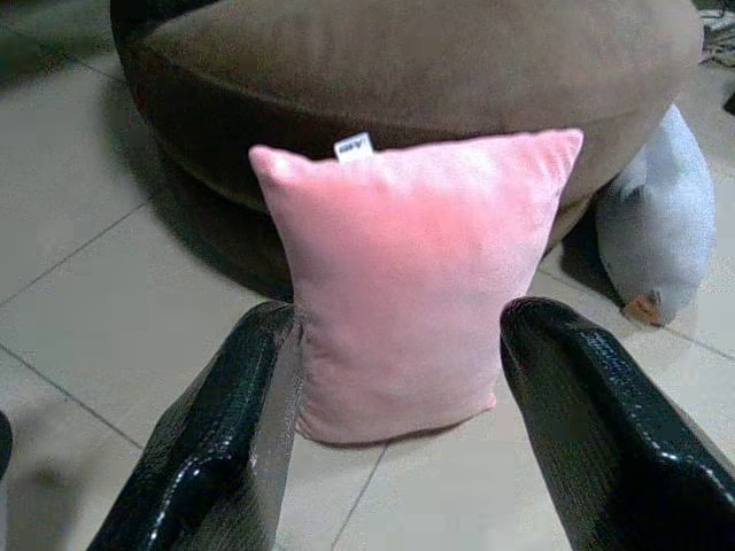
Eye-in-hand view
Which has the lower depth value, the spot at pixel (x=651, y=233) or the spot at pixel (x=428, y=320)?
The spot at pixel (x=428, y=320).
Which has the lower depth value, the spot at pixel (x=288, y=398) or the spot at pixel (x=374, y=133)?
The spot at pixel (x=288, y=398).
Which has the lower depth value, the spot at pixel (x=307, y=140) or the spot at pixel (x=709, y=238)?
The spot at pixel (x=307, y=140).
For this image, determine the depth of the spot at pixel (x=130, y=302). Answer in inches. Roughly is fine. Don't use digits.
Twenty-eight inches.
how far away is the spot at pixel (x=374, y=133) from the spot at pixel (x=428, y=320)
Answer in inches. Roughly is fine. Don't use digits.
Seven inches.
